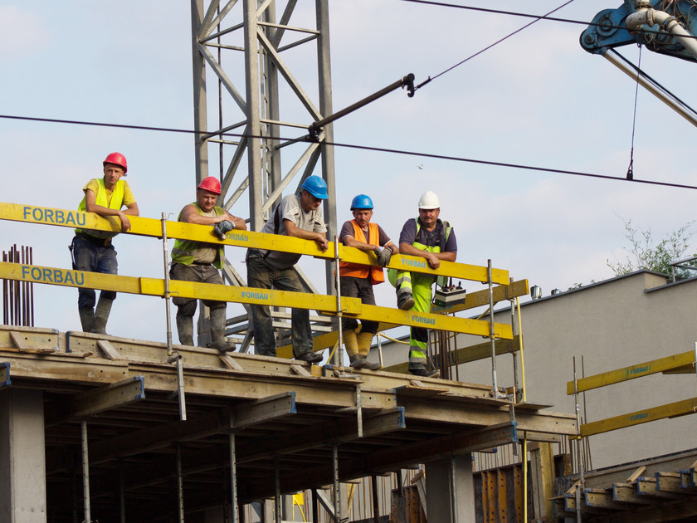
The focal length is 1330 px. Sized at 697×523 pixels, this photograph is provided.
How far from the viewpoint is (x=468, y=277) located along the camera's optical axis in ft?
51.6

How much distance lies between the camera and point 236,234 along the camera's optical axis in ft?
45.4

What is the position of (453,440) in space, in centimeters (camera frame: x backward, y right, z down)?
(-1623, 127, 217)

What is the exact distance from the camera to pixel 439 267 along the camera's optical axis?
50.4ft

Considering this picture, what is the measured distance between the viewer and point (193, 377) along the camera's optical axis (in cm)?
1295

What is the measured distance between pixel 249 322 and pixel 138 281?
612 centimetres

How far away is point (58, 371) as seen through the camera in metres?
12.1

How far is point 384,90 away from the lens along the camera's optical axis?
14.4m

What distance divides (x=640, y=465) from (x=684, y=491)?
1.16 meters

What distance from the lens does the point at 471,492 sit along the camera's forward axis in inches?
643

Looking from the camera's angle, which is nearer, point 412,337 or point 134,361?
point 134,361

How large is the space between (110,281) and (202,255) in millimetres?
1458

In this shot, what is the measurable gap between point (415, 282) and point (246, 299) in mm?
2700

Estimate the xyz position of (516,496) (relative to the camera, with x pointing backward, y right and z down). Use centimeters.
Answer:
(-2139, 268, 374)

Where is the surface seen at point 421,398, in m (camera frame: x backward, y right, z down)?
(-15.13, 0.82, 1.55)

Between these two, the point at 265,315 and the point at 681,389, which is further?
the point at 681,389

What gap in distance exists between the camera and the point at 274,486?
17724mm

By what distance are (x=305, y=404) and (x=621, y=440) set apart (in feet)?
63.7

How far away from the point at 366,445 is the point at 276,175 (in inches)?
190

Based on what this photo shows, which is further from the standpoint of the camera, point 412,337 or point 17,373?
point 412,337

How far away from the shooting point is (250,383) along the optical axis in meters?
13.4

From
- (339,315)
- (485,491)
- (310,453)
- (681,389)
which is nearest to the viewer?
(339,315)

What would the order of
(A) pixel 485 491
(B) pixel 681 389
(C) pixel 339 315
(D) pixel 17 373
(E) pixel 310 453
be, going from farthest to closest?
(B) pixel 681 389 → (A) pixel 485 491 → (E) pixel 310 453 → (C) pixel 339 315 → (D) pixel 17 373
